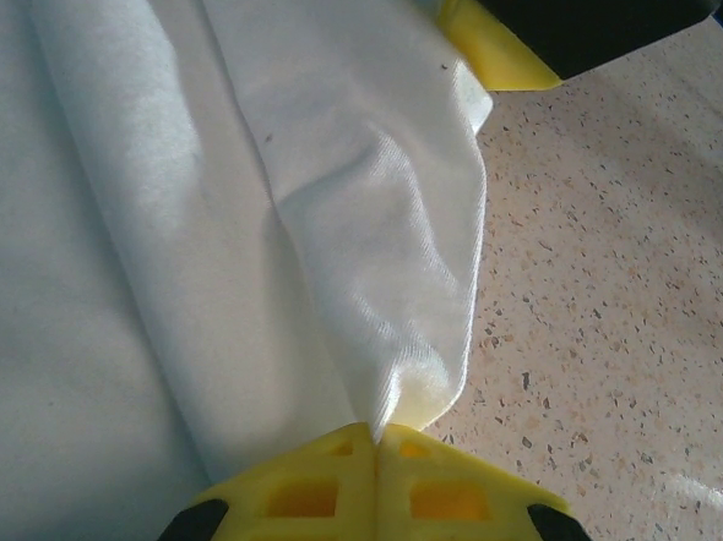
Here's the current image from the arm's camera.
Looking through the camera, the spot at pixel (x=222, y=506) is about 6.3 centimeters away.
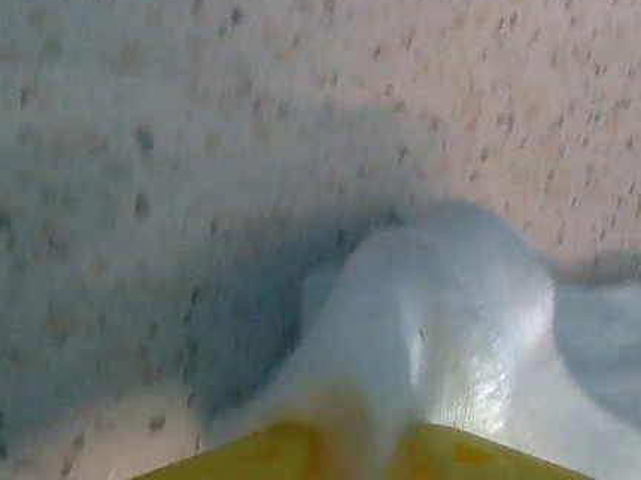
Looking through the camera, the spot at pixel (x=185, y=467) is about 7.6 centimeters away.
